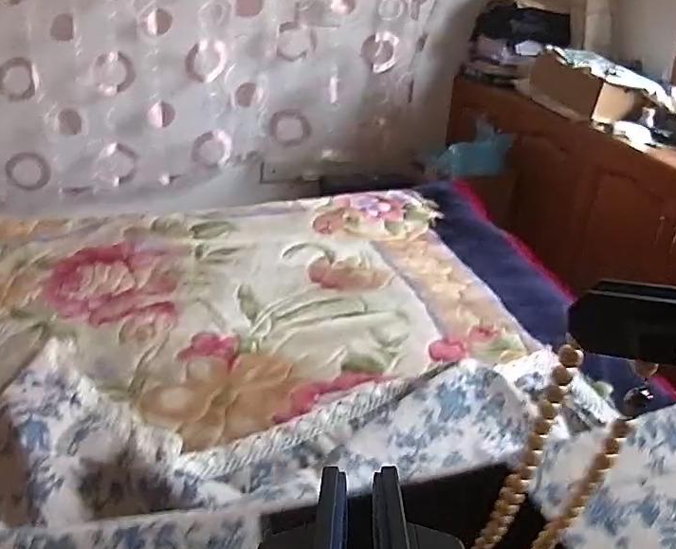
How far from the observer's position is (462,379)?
0.740 metres

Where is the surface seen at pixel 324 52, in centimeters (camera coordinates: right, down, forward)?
(-5.2, -79.4, 197.9)

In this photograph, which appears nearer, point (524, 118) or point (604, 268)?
point (604, 268)

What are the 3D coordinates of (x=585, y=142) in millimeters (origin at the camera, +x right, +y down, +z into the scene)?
(744, -416, 1636)

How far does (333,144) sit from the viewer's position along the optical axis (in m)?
2.143

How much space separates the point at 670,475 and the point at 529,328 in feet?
2.307

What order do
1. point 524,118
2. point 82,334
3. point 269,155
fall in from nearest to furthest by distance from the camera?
point 82,334 < point 524,118 < point 269,155

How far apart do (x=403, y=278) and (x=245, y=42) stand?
46.47 inches

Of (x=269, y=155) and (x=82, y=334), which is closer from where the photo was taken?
(x=82, y=334)

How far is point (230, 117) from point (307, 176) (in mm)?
375

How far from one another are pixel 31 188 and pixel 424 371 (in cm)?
158.3

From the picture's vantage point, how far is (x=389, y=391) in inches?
31.21

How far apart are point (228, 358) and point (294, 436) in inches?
7.85

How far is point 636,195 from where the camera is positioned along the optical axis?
147.7 centimetres

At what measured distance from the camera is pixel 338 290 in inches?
42.81

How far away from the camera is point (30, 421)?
0.632 metres

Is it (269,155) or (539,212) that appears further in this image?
(269,155)

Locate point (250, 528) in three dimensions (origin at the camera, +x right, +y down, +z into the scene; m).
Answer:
(-0.048, 0.136, 0.291)

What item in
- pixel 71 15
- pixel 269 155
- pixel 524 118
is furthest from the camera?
pixel 269 155

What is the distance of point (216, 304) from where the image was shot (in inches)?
40.06

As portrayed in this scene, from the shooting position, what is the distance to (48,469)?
1.862 ft

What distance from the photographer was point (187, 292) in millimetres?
1043

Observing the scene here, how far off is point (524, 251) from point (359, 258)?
1.285ft
